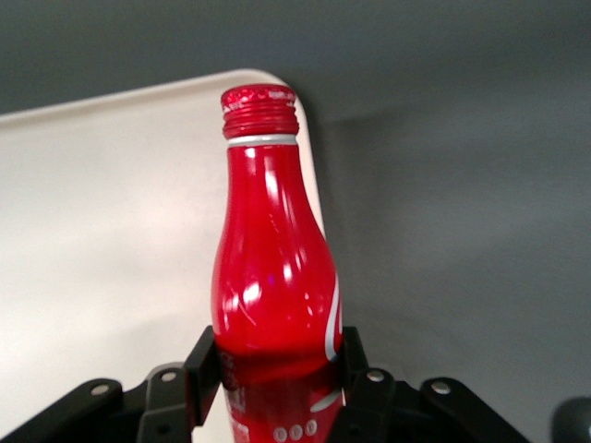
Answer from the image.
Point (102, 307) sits 23.3 cm from the camera.
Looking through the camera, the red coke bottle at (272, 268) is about 11.8 cm away.
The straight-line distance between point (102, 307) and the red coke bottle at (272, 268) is 17.2 cm.
